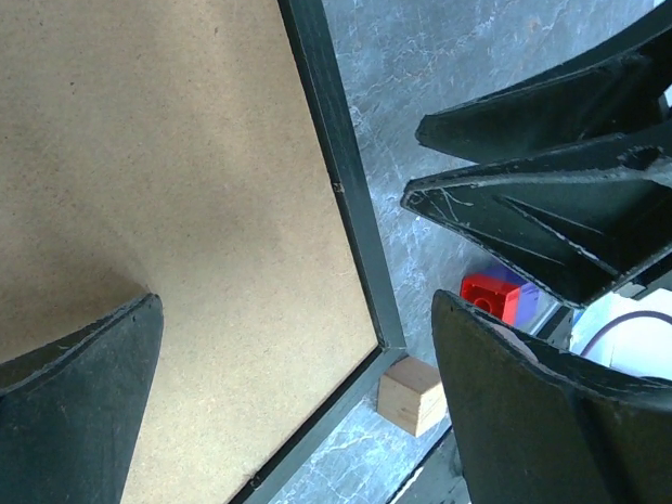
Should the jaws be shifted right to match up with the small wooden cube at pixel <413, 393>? Yes
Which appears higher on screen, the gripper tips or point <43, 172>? Point <43, 172> is higher in the picture.
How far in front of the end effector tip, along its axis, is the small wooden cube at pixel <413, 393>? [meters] I'd say 0.024 m.
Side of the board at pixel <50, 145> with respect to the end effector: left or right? My answer: left.
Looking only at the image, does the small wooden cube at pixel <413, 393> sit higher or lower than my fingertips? In the image, the small wooden cube at pixel <413, 393> appears lower than the fingertips.
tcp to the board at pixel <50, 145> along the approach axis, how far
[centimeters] Approx. 2.4 cm.
